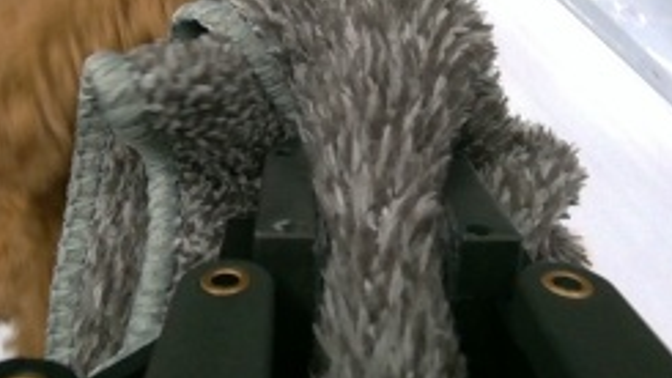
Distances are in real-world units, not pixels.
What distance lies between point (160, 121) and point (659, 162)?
21.2 cm

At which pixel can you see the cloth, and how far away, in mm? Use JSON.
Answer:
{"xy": [379, 130], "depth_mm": 87}

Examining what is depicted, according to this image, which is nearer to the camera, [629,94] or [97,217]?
[97,217]

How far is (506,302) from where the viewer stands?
75 mm

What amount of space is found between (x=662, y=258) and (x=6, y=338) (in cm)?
23.1

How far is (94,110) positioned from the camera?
103mm

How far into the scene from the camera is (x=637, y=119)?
25.1 cm

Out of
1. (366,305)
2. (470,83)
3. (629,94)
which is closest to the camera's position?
(366,305)

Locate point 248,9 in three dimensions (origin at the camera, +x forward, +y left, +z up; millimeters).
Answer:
(105, 16, 33)

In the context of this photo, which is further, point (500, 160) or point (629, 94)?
point (629, 94)

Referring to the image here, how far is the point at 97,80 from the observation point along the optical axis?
9.3 centimetres

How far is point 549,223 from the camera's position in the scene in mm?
100

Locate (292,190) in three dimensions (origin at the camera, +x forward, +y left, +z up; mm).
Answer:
(85, 6, 0)

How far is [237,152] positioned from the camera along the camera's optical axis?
102 mm

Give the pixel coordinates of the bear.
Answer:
(78, 20)

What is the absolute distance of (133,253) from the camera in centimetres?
10.3

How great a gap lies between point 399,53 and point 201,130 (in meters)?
0.03

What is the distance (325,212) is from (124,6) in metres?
0.09

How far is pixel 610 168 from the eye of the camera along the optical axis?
240 millimetres
